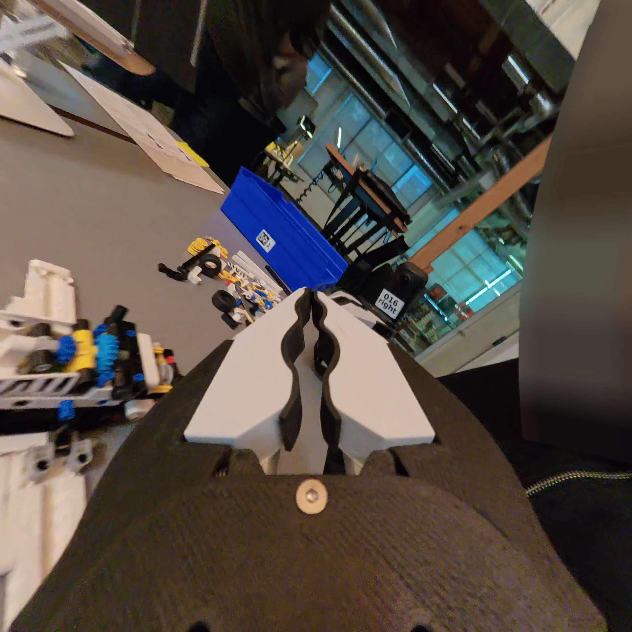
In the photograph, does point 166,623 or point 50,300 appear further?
point 50,300

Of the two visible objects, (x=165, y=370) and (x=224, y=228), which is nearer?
(x=165, y=370)

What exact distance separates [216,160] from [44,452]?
1346mm

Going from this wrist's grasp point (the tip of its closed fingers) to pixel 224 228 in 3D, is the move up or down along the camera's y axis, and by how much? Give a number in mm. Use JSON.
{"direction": "up", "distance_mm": 164}

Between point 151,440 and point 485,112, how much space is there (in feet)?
16.067

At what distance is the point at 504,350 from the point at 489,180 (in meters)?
2.485

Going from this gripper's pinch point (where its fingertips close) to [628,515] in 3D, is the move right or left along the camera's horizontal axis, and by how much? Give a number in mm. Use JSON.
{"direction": "right", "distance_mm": 196}

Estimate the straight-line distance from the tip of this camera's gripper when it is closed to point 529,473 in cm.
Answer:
22.4

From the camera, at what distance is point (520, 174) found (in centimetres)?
244.3

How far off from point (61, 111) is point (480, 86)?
188.12 inches

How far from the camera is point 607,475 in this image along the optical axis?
0.185m

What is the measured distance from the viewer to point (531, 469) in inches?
8.26

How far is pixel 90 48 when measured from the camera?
3.065 meters

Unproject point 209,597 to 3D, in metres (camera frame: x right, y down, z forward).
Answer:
(-0.016, 0.041, 0.039)

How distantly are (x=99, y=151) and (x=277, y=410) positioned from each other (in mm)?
521

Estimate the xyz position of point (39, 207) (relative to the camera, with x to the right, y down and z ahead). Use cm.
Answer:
(-25.8, -10.1, 24.8)

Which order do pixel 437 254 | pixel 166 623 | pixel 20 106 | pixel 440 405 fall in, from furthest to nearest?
1. pixel 437 254
2. pixel 20 106
3. pixel 440 405
4. pixel 166 623

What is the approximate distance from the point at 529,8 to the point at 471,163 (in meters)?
2.953

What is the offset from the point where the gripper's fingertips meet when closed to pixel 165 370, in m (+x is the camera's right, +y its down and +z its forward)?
(-0.107, 0.053, 0.036)

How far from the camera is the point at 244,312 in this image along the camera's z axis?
36.8 centimetres

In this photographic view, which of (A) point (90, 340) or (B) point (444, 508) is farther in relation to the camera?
(A) point (90, 340)

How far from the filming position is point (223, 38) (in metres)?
0.851

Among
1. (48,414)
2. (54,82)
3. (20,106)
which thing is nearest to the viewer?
(48,414)

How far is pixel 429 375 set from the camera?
0.268ft

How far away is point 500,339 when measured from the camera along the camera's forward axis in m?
3.135

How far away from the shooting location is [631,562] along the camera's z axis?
5.92 inches

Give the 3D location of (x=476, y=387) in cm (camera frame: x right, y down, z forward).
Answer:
(19.2, 8.6, 31.8)
